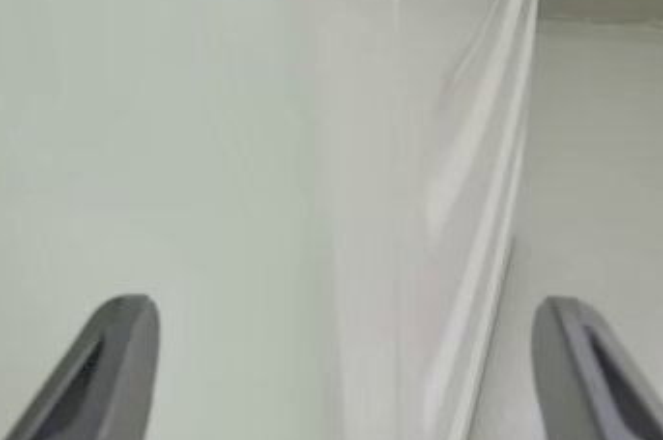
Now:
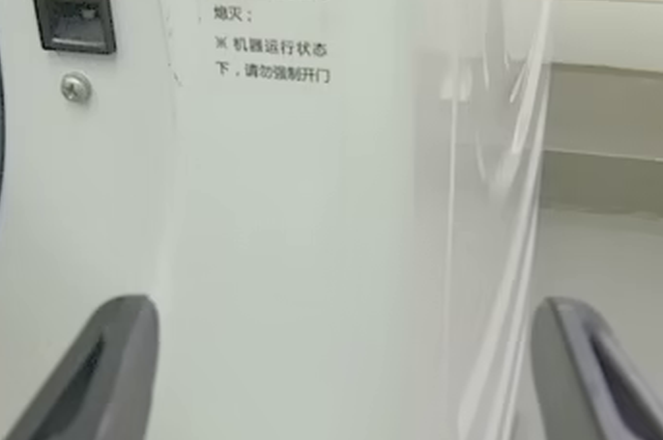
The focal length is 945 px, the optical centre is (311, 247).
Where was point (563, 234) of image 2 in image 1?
[562, 46]
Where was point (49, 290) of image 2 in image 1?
out of view
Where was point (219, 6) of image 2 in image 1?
out of view
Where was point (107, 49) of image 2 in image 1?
out of view
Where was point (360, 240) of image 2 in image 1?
out of view
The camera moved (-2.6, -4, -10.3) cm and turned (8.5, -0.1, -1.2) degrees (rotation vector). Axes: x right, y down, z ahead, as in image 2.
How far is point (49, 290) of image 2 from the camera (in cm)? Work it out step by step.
Match in image 1: out of view, so can't triangulate
Depth by eye ≈ 32.7 cm
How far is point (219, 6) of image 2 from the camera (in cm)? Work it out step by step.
Match in image 1: out of view, so can't triangulate
Depth by eye ≈ 23.1 cm
